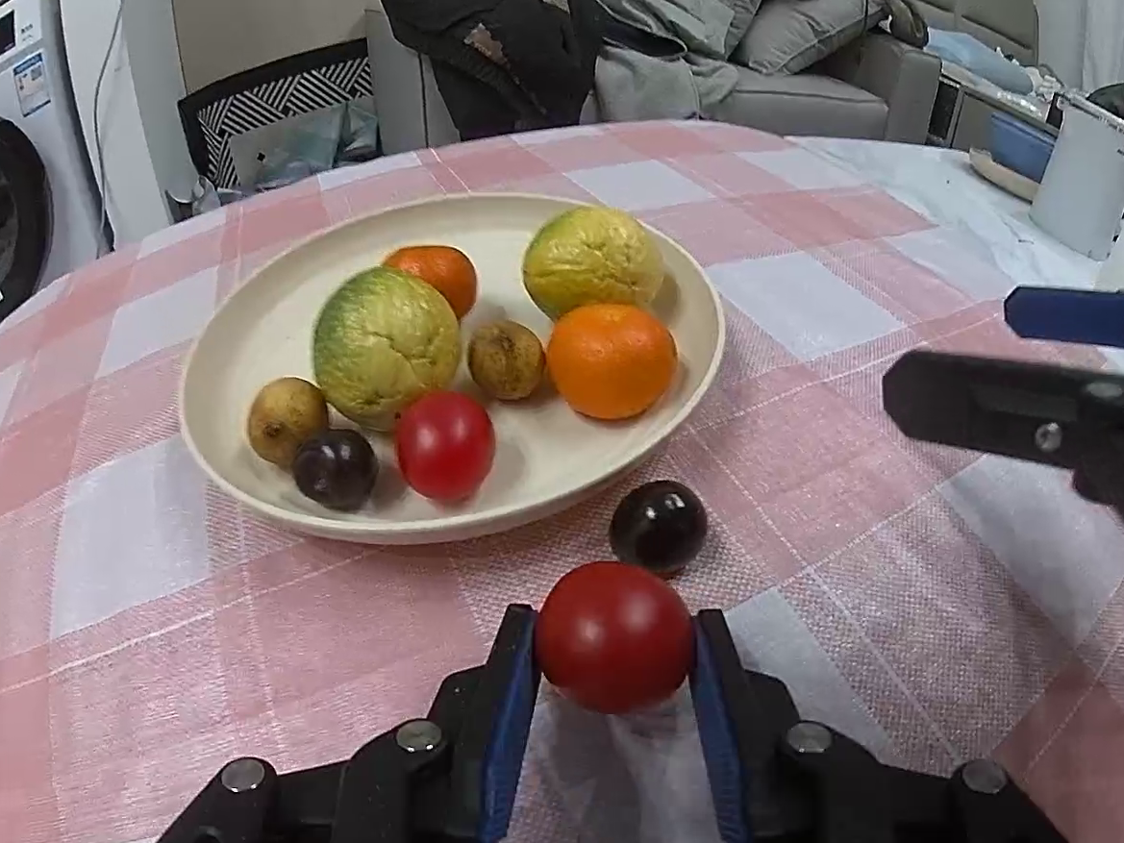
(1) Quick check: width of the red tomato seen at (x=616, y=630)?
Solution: 30 mm
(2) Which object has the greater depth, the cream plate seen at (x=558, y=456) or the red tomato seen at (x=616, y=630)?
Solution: The cream plate
